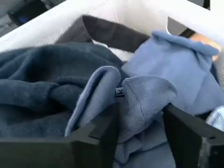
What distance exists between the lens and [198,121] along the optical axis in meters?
0.071

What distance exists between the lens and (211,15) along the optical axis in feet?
0.473

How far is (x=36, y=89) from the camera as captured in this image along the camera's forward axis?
3.91 inches

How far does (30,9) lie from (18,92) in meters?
2.756

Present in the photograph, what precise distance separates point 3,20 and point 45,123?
327.4 cm

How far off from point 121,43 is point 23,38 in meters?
0.142

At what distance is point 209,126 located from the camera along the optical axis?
65 millimetres

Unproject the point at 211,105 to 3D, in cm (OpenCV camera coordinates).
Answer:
(9.2, 2.0, 13.1)

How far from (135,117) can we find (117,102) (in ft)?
0.055

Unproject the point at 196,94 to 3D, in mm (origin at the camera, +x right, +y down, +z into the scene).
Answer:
(77, 10, 131)

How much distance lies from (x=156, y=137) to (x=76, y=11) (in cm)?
21.9

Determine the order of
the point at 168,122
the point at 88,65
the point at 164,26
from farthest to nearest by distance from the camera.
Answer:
the point at 164,26, the point at 88,65, the point at 168,122

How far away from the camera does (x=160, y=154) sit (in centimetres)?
10.4

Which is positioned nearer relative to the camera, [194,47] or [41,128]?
[41,128]

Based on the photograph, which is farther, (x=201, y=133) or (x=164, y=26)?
(x=164, y=26)

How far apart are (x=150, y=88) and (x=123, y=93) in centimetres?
1.8

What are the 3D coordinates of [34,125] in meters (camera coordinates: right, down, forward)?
(-0.047, 0.025, 0.096)

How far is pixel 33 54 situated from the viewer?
12.1cm

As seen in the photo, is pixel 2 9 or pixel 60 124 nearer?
pixel 60 124

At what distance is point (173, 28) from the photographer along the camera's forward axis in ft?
0.649

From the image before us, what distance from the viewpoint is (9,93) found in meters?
0.099

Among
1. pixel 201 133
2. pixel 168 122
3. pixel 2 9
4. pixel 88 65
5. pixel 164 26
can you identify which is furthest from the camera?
pixel 2 9

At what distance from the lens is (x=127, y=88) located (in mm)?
93
